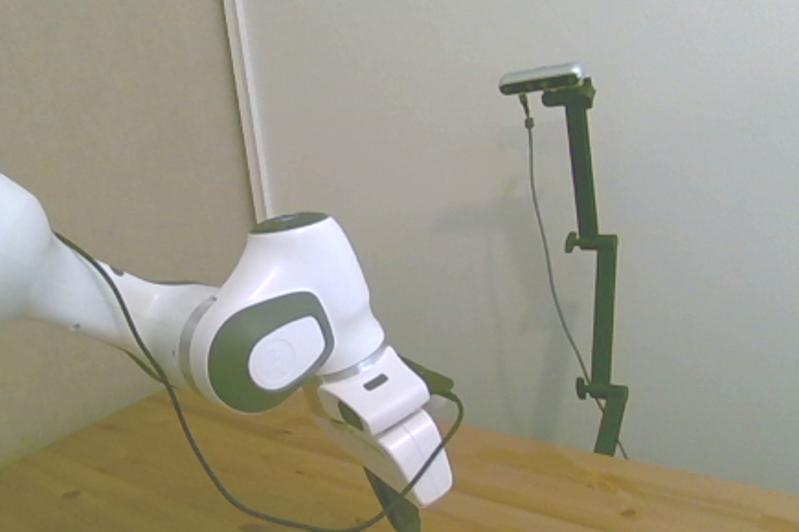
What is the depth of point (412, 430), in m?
0.591
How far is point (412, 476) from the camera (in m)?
0.587
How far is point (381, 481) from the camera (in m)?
0.690
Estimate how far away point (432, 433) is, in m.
0.594
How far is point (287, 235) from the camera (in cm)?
57.4
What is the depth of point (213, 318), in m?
0.549
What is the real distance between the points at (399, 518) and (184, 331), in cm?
29.1
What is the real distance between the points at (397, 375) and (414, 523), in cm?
18.9
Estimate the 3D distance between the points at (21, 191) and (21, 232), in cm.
3.0
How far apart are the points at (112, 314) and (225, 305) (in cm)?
10.8
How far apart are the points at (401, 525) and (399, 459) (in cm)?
15.0
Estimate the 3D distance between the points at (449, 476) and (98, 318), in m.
0.316
